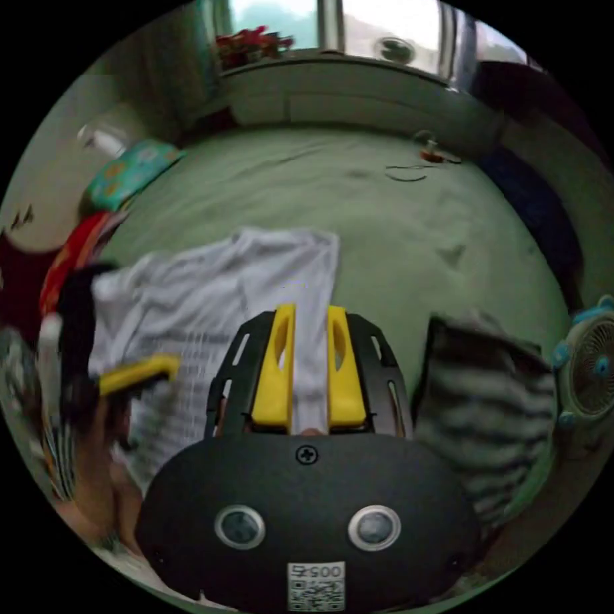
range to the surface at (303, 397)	9.1 in.
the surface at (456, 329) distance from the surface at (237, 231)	17.8 in.
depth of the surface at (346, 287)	12.6 in.
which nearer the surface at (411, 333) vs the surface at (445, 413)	The surface at (445, 413).
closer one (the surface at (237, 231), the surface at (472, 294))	The surface at (472, 294).
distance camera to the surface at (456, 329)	6.2 in.
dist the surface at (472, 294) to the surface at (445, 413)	11.3 in.
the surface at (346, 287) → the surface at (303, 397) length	7.6 in.
